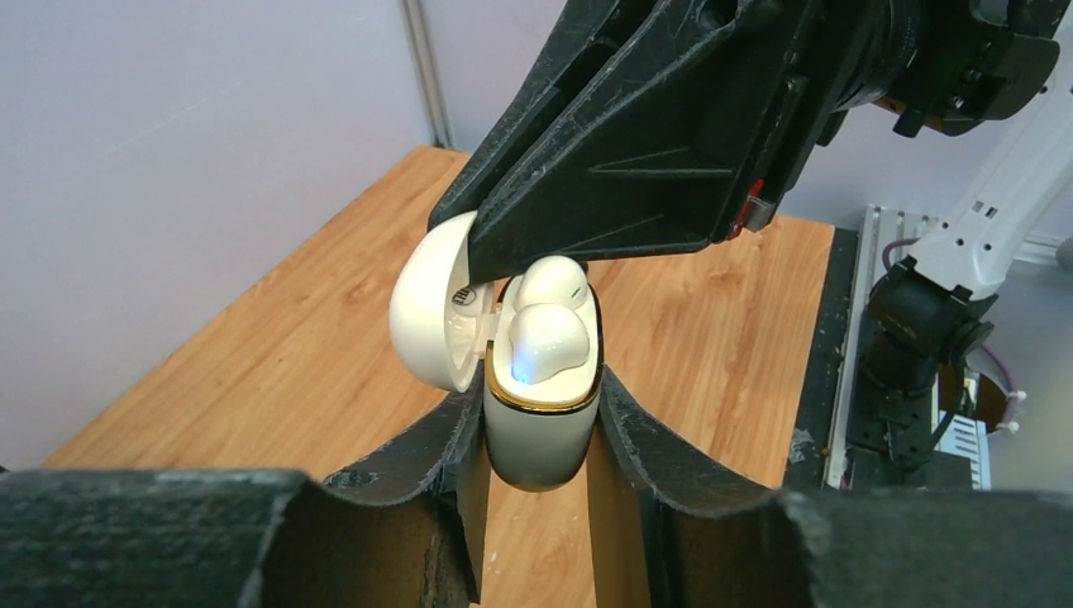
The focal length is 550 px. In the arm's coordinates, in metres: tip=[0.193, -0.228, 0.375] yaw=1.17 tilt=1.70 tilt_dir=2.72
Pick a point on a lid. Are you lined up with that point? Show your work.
Lid: pixel (432, 318)
Going straight down, the gripper lands at: (541, 373)
Gap right in the picture ≈ -0.016 m
Gap up in the picture ≈ -0.022 m, ignoring height (the point only appears above the landing spot because of the viewpoint)
Picture right, in the arm's axes = (cos(yaw), sin(yaw)) = (cos(1.17), sin(1.17)) = (0.390, 0.921)
Picture up, in the arm's axes = (-sin(yaw), cos(yaw)) = (-0.921, 0.390)
Move = gap right × picture right + gap up × picture up = -0.016 × (0.390, 0.921) + (-0.022) × (-0.921, 0.390) = (0.014, -0.023) m
Goal = tip + move = (0.193, -0.228) + (0.014, -0.023) = (0.207, -0.251) m
Distance to move = √(0.014² + (-0.023)²) = 0.027 m
Lined up (within 0.02 m)? 0.027 ≥ 0.02, so no
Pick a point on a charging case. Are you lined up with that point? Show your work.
Charging case: pixel (537, 443)
Going straight down, the gripper lands at: (541, 373)
Gap right in the picture ≈ 0.002 m
Gap up in the picture ≈ -0.041 m
Picture right, in the arm's axes = (cos(yaw), sin(yaw)) = (cos(1.17), sin(1.17)) = (0.390, 0.921)
Picture up, in the arm's axes = (-sin(yaw), cos(yaw)) = (-0.921, 0.390)
Move = gap right × picture right + gap up × picture up = 0.002 × (0.390, 0.921) + (-0.041) × (-0.921, 0.390) = (0.039, -0.014) m
Goal = tip + move = (0.193, -0.228) + (0.039, -0.014) = (0.232, -0.242) m
Distance to move = √(0.039² + (-0.014)²) = 0.041 m
Lined up (within 0.02 m)? 0.041 ≥ 0.02, so no
